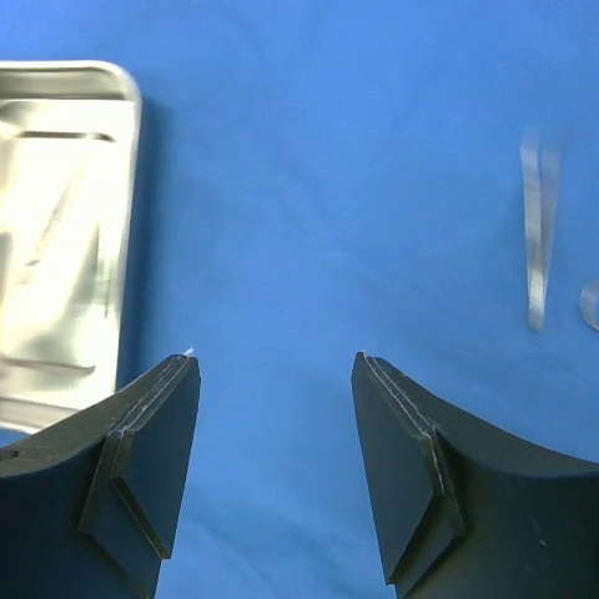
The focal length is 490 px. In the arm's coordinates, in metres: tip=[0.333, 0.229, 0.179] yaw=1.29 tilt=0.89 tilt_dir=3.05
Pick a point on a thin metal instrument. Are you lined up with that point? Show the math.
Thin metal instrument: at (540, 180)
Spot straight below the gripper: (329, 326)
Error right in the picture ≈ 0.125 m
Error up in the picture ≈ 0.089 m
Picture right, in the arm's axes = (cos(yaw), sin(yaw)) = (cos(1.29), sin(1.29)) = (0.277, 0.961)
Picture up, in the arm's axes = (-sin(yaw), cos(yaw)) = (-0.961, 0.277)
Move = error right × picture right + error up × picture up = 0.125 × (0.277, 0.961) + 0.089 × (-0.961, 0.277) = (-0.051, 0.145) m
Target = tip + move = (0.333, 0.229) + (-0.051, 0.145) = (0.282, 0.374) m
Length of the move = √((-0.051)² + 0.145²) = 0.154 m
Lined up (within 0.02 m)? 0.154 ≥ 0.02, so no
